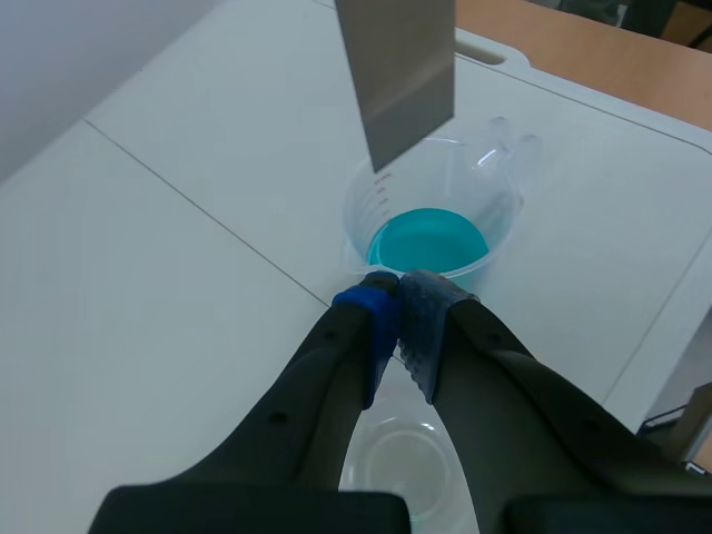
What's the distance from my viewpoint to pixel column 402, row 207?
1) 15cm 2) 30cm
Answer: 2)
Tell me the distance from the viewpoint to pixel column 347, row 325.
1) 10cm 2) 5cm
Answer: 1)
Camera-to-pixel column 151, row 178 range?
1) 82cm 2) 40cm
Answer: 2)
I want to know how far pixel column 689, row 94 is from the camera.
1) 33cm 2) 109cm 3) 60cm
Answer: 3)
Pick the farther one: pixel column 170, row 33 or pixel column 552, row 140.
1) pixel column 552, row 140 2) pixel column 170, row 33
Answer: 2)
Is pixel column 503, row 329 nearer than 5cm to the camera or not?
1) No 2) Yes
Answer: 1)
